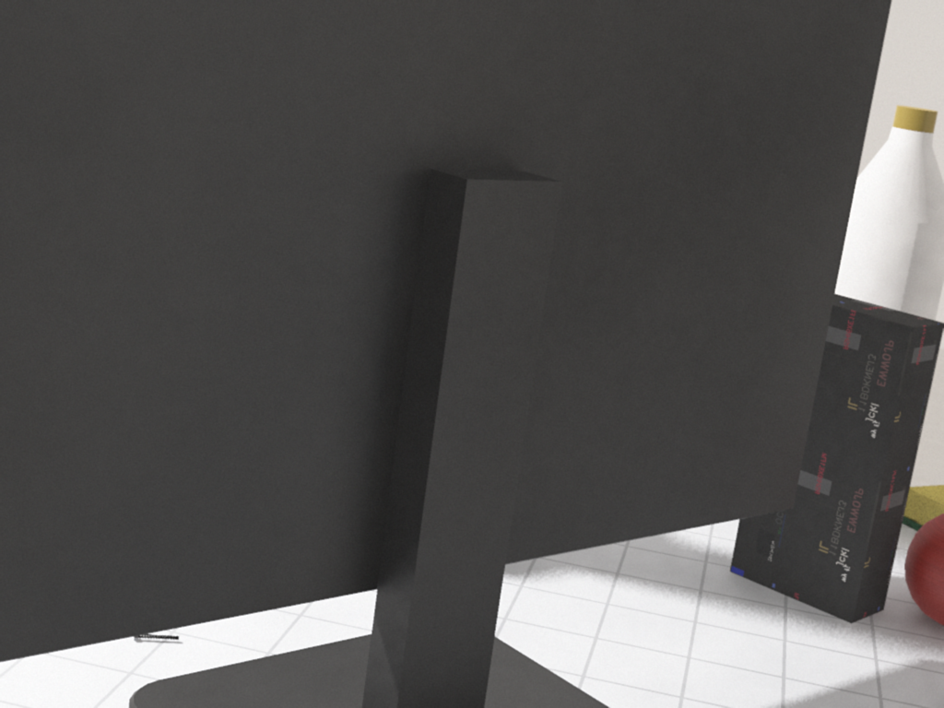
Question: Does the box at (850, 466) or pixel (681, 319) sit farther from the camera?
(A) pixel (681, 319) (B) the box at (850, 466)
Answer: B

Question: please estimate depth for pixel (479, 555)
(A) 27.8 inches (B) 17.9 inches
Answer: A

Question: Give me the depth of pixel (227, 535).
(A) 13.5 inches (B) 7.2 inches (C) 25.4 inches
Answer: C

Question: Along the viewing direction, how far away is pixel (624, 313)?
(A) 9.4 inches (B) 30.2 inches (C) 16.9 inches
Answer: B

